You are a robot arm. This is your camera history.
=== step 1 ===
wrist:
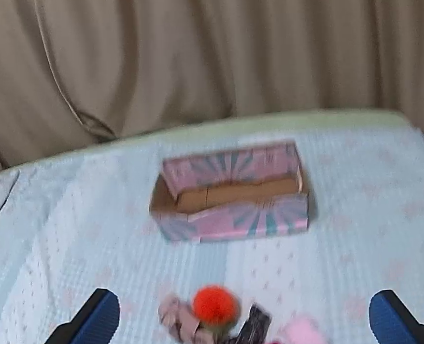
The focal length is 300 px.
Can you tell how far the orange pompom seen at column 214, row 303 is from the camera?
~43.2 cm.

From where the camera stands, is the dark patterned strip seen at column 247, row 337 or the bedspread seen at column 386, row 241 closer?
The dark patterned strip.

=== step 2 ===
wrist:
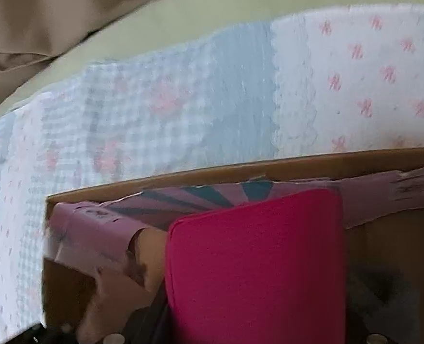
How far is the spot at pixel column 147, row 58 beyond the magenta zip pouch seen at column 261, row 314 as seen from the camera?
~28.7 cm.

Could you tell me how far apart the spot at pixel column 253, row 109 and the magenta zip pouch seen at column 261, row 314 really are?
~20.9 cm.

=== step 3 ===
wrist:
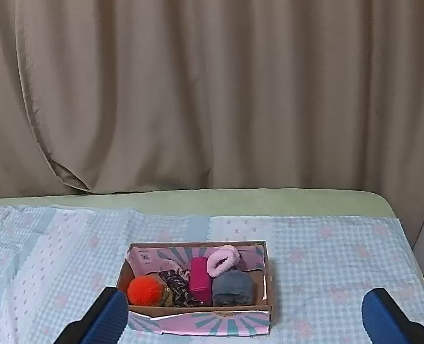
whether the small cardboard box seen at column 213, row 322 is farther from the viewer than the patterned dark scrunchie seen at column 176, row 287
No.

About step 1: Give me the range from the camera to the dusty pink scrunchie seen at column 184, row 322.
~41.9 cm.

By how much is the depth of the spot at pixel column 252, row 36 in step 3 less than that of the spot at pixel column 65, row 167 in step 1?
26.1 cm.

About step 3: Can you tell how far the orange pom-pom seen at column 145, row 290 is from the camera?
~54.8 cm.

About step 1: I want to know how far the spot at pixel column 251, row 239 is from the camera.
~56.6 cm.

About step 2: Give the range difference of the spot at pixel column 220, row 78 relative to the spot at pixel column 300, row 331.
~22.1 cm.

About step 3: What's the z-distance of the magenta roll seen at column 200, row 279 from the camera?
~58.6 cm.

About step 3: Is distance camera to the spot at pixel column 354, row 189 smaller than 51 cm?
No.

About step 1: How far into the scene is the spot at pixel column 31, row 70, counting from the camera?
~96.2 cm.

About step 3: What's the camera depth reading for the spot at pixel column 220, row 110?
~86.2 cm.

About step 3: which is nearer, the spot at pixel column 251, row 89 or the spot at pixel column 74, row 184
The spot at pixel column 251, row 89.

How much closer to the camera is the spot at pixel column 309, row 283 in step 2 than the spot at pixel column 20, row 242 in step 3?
75.8 cm.

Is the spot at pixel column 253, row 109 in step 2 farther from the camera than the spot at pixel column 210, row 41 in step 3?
No.

